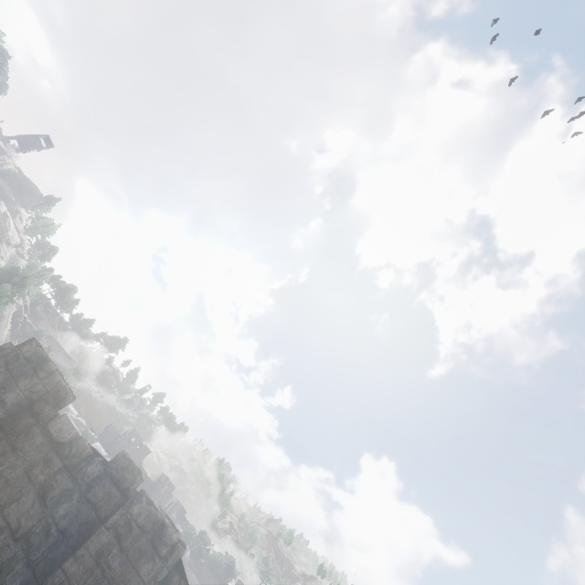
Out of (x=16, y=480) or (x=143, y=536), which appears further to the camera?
(x=16, y=480)

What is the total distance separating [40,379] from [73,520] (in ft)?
9.12

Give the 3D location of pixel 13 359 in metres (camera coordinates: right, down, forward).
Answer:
(-5.96, 1.43, 6.24)

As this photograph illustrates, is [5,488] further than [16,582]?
Yes

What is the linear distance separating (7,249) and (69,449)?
66595 mm

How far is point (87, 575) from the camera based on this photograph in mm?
4484

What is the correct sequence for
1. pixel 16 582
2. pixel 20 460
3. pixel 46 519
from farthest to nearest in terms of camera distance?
1. pixel 20 460
2. pixel 46 519
3. pixel 16 582

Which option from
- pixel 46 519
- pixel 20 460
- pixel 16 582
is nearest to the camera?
pixel 16 582

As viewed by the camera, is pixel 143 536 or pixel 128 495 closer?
pixel 143 536

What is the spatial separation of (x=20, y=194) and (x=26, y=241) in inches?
489

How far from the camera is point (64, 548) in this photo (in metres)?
4.87

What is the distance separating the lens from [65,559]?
4793 millimetres

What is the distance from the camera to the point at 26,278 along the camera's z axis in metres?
44.4

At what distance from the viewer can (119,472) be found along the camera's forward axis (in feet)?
18.7

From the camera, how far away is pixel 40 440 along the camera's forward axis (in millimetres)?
5758

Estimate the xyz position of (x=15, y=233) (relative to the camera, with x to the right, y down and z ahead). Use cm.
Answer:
(-5046, -1076, 5338)

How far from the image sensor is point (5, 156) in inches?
2308

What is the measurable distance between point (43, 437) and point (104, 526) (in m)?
2.27

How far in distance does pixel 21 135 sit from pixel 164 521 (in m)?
99.4

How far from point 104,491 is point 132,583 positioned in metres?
1.61

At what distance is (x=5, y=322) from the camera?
54969 millimetres

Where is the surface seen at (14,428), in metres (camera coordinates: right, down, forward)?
(-5.49, 2.68, 5.77)

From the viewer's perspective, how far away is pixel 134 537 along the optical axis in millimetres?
4902
